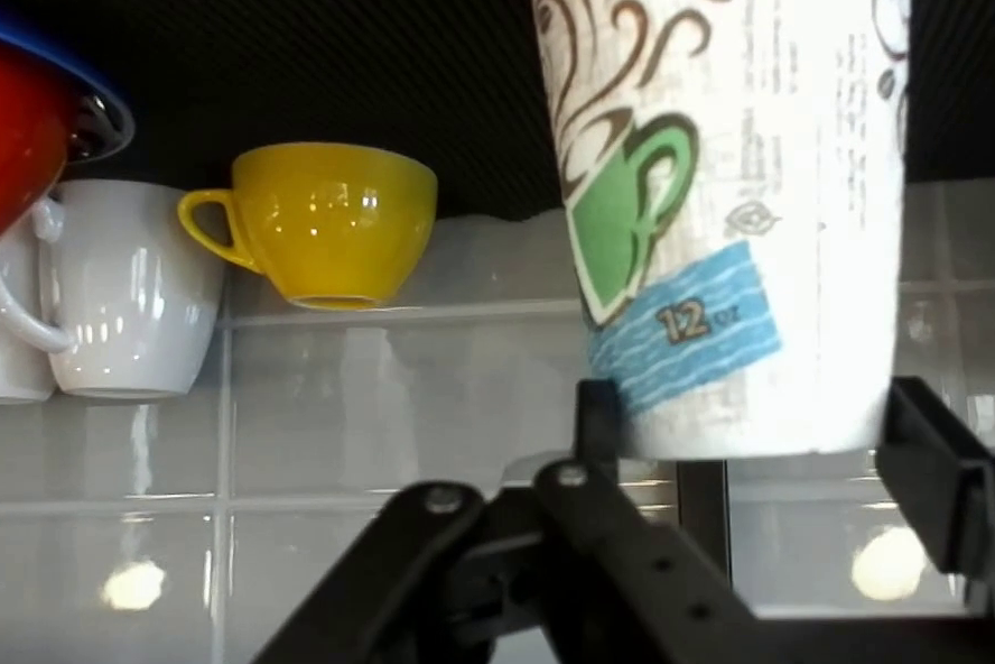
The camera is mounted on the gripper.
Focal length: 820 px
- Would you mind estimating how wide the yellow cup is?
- around 73 mm
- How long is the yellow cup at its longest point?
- around 113 mm
